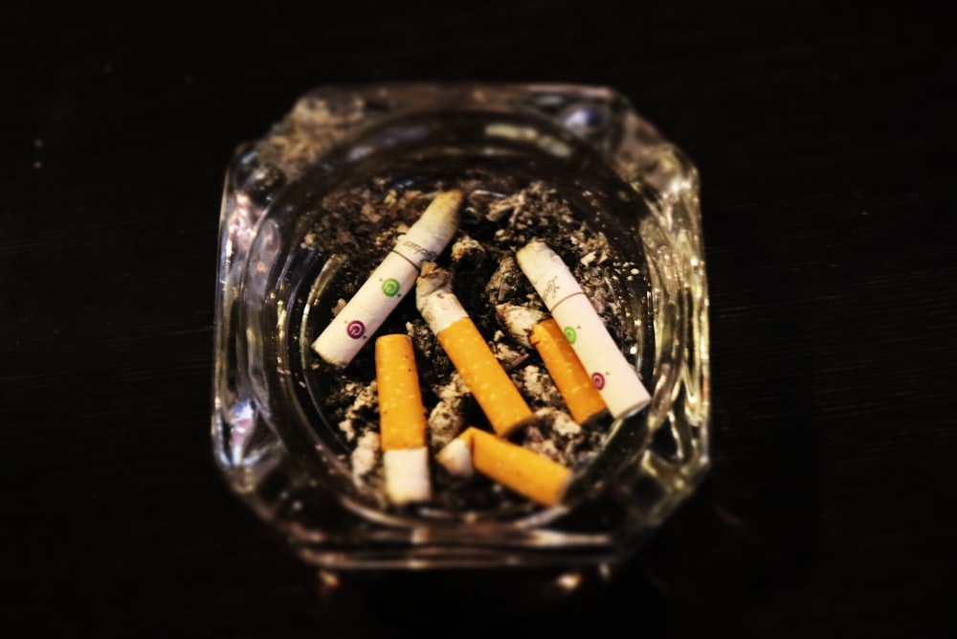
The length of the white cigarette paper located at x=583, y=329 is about 1.5 inches.
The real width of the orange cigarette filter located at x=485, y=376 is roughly 0.3 inches.
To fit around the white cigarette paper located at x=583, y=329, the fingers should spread 0.3 inches.
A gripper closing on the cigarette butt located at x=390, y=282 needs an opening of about 0.3 inches.
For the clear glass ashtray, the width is 3.8 inches.
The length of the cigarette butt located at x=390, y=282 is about 1.7 inches.
